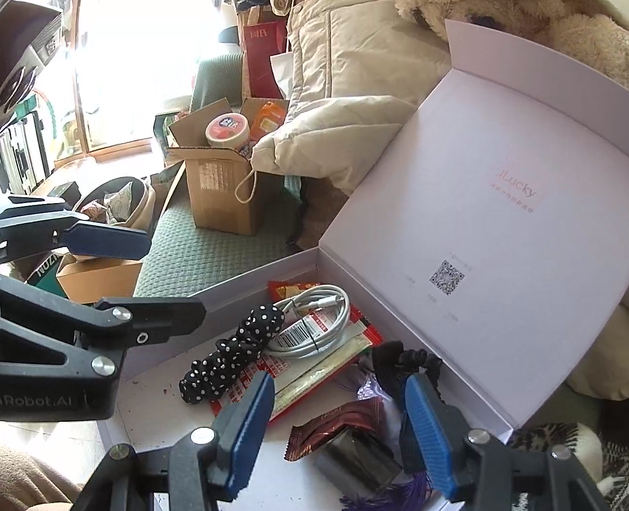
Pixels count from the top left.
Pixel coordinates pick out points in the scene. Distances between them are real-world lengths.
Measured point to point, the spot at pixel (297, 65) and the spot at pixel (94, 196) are 53.1 cm apart.
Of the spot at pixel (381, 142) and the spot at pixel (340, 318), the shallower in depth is the spot at pixel (340, 318).
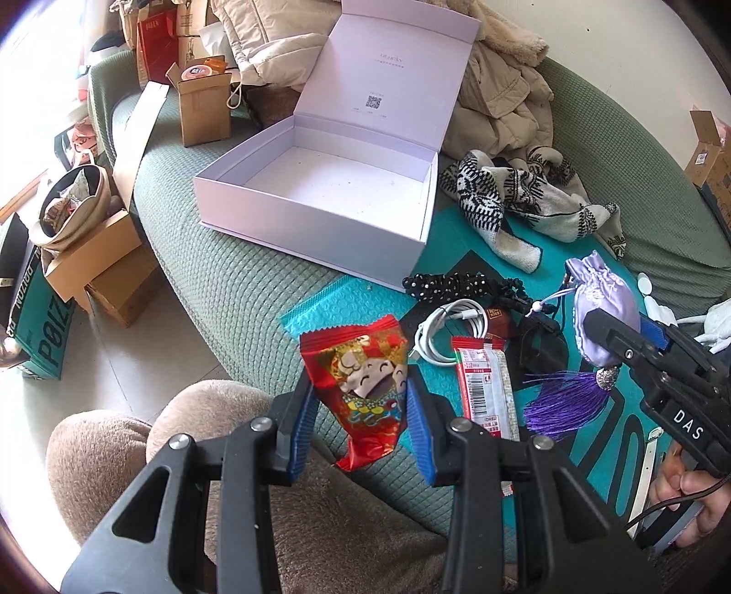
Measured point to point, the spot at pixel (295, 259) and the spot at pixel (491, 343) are 19.8 cm apart.
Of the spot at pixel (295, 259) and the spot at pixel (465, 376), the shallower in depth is the spot at pixel (465, 376).
